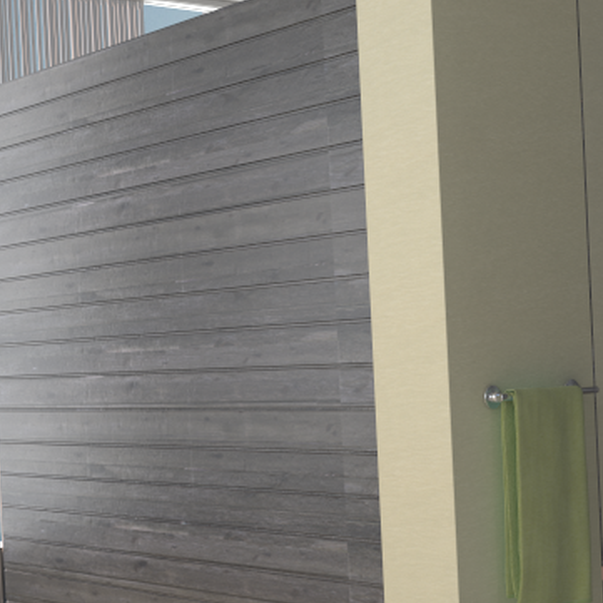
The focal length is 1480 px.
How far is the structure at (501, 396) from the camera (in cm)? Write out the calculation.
Edge pixels: (484, 396), (599, 389)
Actual size ≈ 22.7 cm
Size in the image = sqrt((599 - 484)^2 + (396 - 389)^2) = 115 px
Depth = focal length * actual size / size in the image = 1480 * 22.7 / 115 = 292.1 cm
